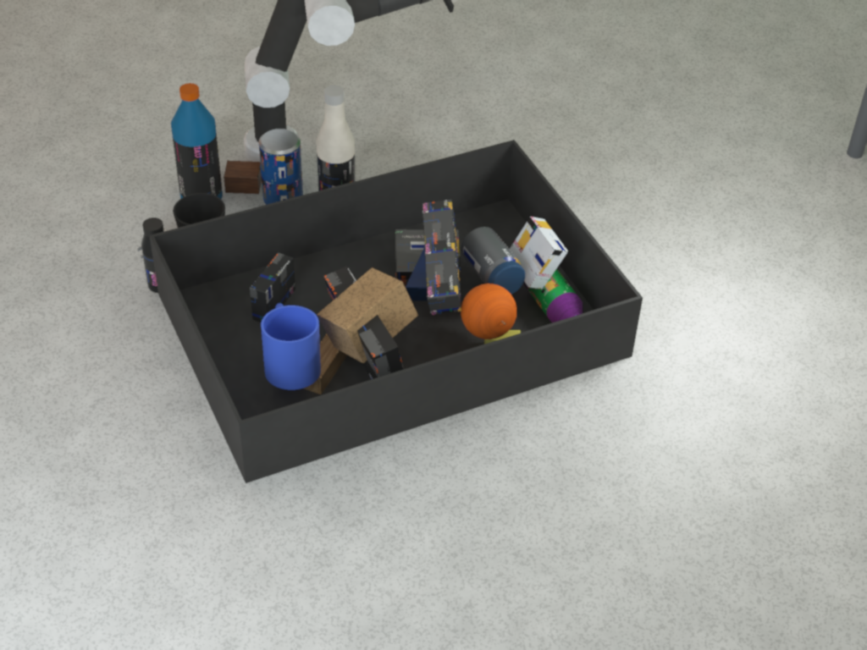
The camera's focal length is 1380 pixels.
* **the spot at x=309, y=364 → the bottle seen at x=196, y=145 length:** 1.6 feet
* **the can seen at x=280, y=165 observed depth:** 7.2 feet
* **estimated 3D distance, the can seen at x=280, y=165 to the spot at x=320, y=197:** 0.4 feet
